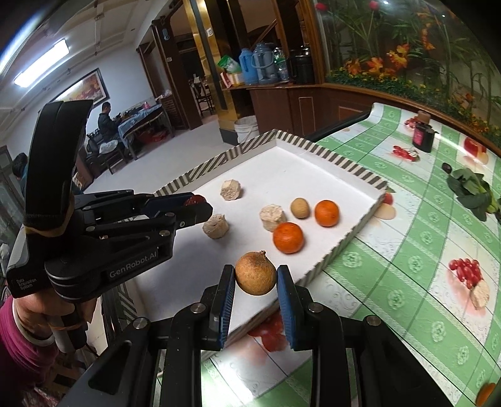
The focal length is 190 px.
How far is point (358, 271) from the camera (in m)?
0.18
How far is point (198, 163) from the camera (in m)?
2.14
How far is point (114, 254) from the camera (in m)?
0.08
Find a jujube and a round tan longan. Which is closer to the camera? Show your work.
Jujube: at (194, 199), depth ≈ 18.3 cm
Round tan longan: at (255, 273), depth ≈ 10.9 cm
Compare the depths: 10.9 < 18.3
Closer: round tan longan
